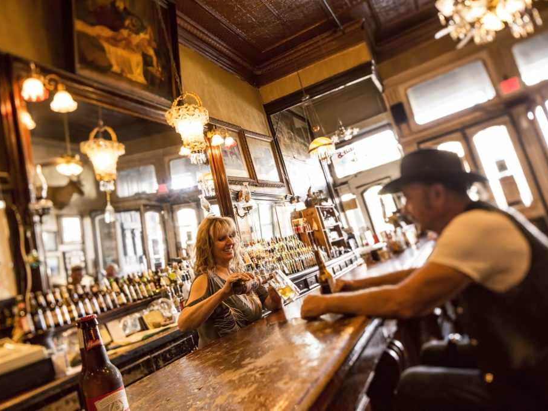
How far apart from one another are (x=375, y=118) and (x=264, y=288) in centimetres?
801

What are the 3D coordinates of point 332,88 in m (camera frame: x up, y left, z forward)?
(2.15, -1.09, 5.99)

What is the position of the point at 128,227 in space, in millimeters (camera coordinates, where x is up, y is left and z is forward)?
(-194, 1302, 2981)

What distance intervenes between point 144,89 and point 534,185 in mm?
7143

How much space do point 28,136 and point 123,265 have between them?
120 cm

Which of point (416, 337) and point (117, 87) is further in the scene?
point (117, 87)

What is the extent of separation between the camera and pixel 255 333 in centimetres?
164

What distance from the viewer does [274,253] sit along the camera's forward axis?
15.3ft

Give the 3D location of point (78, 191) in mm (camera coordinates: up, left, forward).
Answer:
(116, 1566, 2683)

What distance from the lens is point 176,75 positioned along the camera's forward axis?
3864mm

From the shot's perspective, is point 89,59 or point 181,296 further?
point 181,296

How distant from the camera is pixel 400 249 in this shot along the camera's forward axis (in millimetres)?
3750

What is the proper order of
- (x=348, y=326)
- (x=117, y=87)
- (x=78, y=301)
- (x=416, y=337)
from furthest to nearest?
(x=117, y=87) → (x=78, y=301) → (x=416, y=337) → (x=348, y=326)

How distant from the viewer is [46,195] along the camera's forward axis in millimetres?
2430

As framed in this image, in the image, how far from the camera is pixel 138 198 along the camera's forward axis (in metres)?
3.21

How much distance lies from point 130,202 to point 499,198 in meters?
7.02

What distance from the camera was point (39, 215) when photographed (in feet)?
7.66

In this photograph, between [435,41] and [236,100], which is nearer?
[236,100]

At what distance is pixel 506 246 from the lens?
109 centimetres

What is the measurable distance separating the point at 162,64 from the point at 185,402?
11.7 ft

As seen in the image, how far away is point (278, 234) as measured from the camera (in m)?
5.58

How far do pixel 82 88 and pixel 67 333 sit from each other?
1.95 metres

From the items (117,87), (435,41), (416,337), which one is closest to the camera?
(416,337)
